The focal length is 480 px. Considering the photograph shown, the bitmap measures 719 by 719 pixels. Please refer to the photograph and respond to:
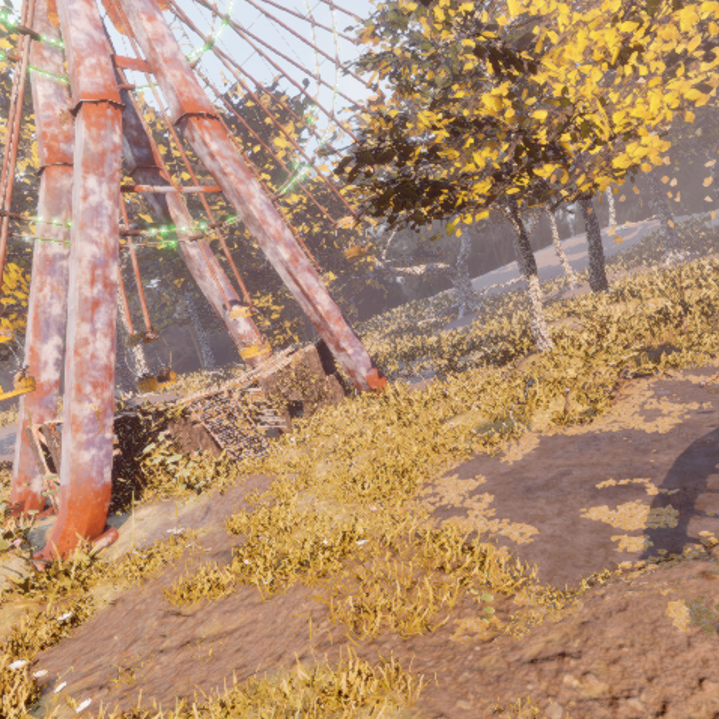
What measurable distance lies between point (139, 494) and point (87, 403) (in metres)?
4.45

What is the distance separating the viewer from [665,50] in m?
17.2

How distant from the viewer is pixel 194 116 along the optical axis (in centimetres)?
2164

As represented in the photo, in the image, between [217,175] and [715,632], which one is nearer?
[715,632]

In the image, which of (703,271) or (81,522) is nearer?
(81,522)

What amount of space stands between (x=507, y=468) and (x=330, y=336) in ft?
44.1

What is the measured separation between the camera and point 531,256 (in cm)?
2067

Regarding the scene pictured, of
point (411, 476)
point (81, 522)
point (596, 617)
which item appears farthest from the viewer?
point (81, 522)

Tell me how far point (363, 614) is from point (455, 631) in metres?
1.56

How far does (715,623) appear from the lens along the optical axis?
5674 millimetres

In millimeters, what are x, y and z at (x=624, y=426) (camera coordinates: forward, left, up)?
(13998, -7847, -1983)

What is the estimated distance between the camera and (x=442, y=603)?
780cm

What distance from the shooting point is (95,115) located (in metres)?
18.6

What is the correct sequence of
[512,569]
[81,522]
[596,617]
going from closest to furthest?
1. [596,617]
2. [512,569]
3. [81,522]

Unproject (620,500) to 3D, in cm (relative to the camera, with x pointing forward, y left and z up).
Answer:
(1003, -552, -298)

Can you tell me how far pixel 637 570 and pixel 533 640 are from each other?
2272mm

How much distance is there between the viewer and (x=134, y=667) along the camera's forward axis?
813cm

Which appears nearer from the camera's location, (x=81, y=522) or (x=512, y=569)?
(x=512, y=569)

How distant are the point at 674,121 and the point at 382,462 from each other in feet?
192

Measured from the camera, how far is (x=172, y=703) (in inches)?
281

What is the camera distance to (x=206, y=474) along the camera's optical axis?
18.1 metres

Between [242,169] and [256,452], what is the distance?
1303 cm

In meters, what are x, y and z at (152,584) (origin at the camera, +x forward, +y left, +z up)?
(11.10, 4.69, -5.13)
